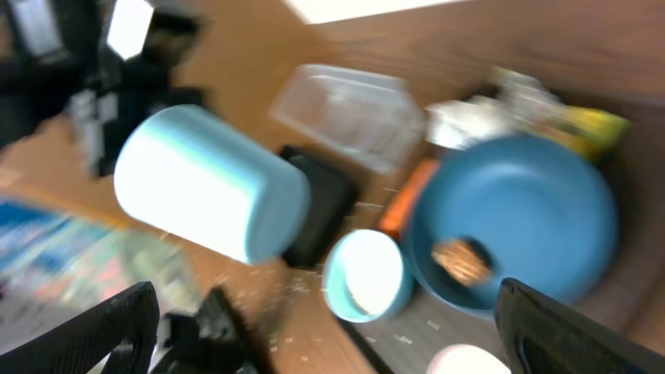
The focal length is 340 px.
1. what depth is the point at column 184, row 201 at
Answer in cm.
19.7
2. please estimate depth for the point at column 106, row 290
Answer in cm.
96.6
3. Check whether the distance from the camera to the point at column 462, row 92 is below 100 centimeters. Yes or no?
yes
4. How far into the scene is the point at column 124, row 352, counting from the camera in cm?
7.5
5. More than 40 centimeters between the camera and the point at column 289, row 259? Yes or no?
yes
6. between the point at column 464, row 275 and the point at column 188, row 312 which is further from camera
point at column 188, row 312
